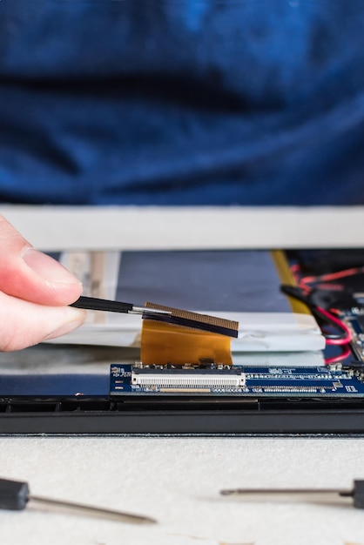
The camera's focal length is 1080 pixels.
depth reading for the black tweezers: 13.1 inches
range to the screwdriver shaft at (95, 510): 11.0 inches
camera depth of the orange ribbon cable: 13.0 inches
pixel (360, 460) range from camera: 11.9 inches
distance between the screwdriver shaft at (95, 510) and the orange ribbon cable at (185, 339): 2.8 inches
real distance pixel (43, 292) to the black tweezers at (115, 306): 1.0 inches
